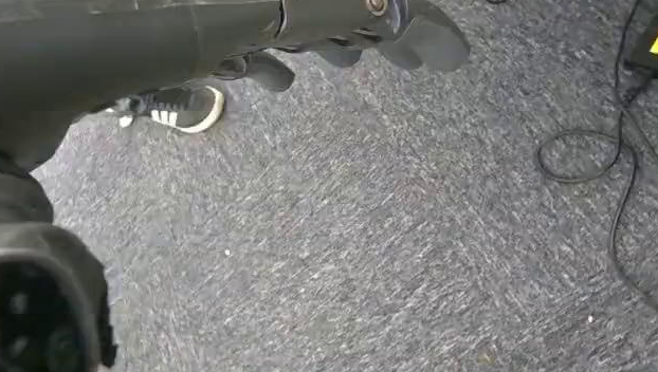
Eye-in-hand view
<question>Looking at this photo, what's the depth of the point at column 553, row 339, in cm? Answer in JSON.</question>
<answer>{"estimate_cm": 47.4}</answer>
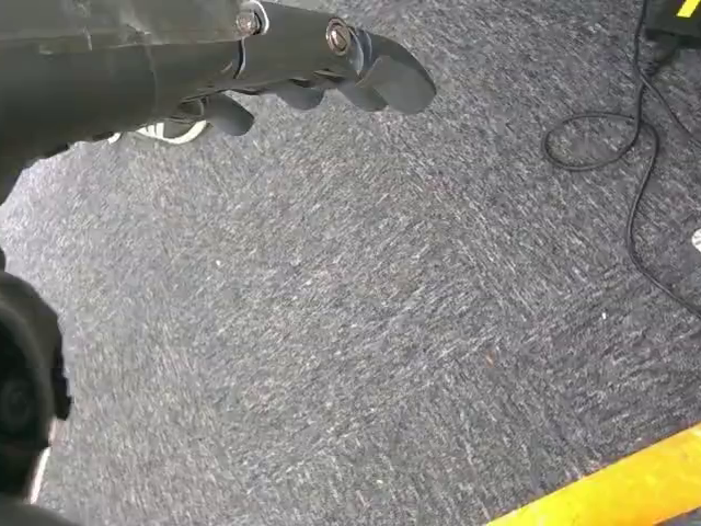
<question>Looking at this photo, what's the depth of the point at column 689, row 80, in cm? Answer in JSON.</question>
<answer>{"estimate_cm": 49.0}</answer>
